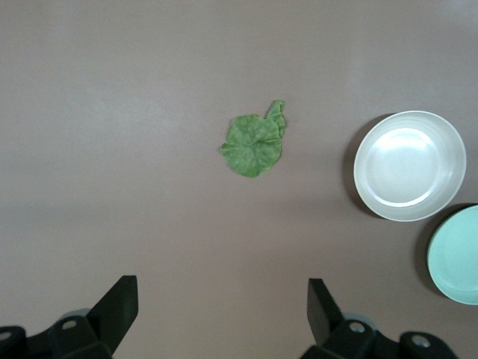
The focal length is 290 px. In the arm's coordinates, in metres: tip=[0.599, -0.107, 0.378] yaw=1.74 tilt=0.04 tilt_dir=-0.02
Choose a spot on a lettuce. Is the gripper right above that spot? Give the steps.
Lettuce: pixel (253, 146)
Spot straight below the gripper: (237, 190)
Error right in the image ≈ 0.031 m
Error up in the image ≈ 0.080 m
Image right, in the arm's axes = (cos(yaw), sin(yaw)) = (cos(1.74), sin(1.74)) = (-0.168, 0.986)
Image up, in the arm's axes = (-sin(yaw), cos(yaw)) = (-0.986, -0.168)
Move = error right × image right + error up × image up = 0.031 × (-0.168, 0.986) + 0.080 × (-0.986, -0.168) = (-0.084, 0.017) m
Goal = tip + move = (0.599, -0.107) + (-0.084, 0.017) = (0.515, -0.090) m
Distance to move = √((-0.084)² + 0.017²) = 0.086 m
Lined up (within 0.02 m)? 0.086 ≥ 0.02, so no
